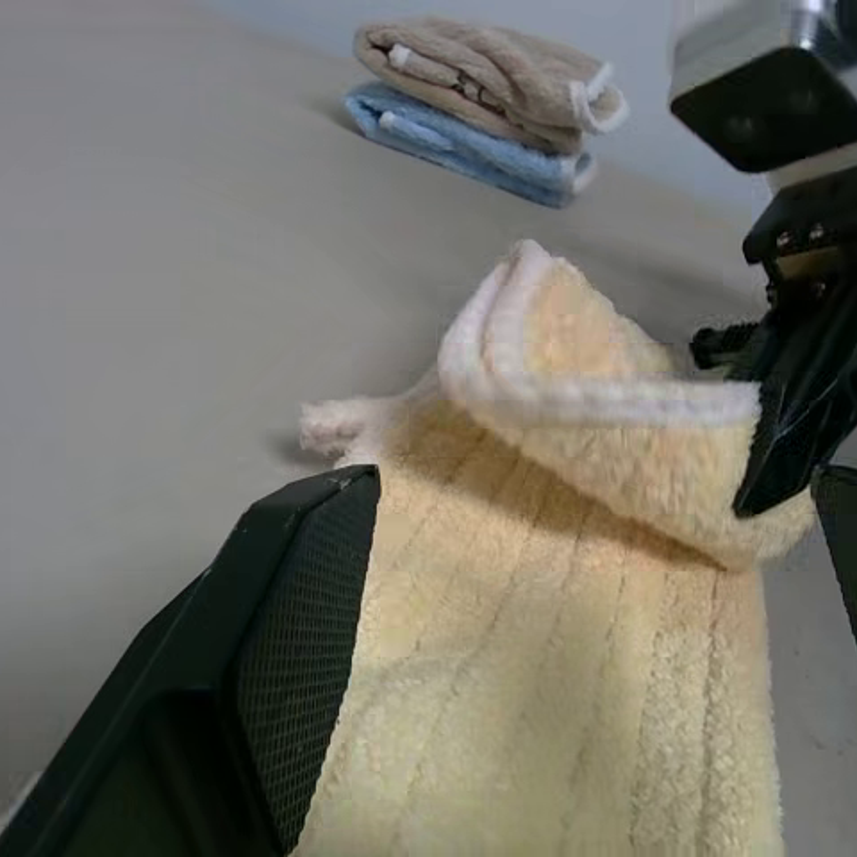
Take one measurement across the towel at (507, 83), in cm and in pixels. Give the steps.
True size ≈ 17.6 cm
Edges: (356, 35), (623, 120)
Size in pixels = sqrt((623 - 356)^2 + (120 - 35)^2) = 280 px
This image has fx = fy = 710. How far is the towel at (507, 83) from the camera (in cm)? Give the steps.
Depth = focal length * true size / size in pixels = 710 * 17.6 / 280 = 44.6 cm
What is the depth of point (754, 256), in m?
0.202
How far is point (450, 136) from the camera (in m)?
0.455
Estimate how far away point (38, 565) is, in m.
0.137
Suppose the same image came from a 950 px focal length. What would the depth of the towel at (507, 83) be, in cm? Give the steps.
Depth = focal length * true size / size in pixels = 950 * 17.6 / 280 = 59.7 cm
